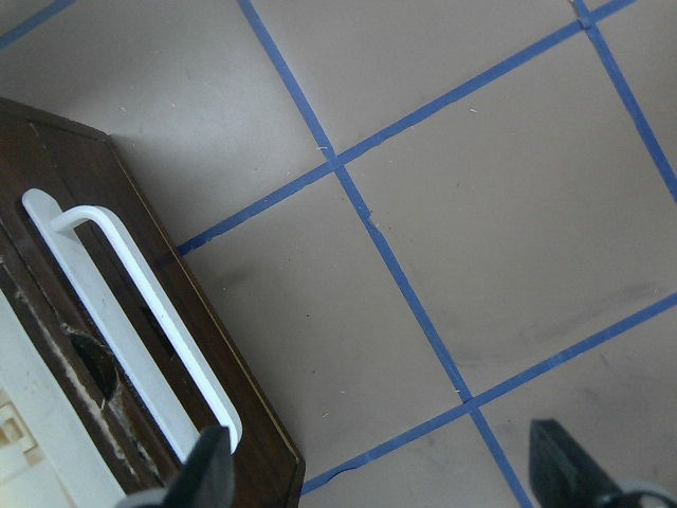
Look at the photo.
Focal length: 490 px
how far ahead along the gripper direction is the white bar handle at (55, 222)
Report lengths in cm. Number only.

11.2

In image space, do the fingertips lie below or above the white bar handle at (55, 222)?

below

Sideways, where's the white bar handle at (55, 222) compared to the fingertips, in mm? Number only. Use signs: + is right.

-168

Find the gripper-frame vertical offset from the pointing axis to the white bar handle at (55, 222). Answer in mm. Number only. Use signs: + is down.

-64

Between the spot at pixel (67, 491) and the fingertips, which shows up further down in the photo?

the spot at pixel (67, 491)

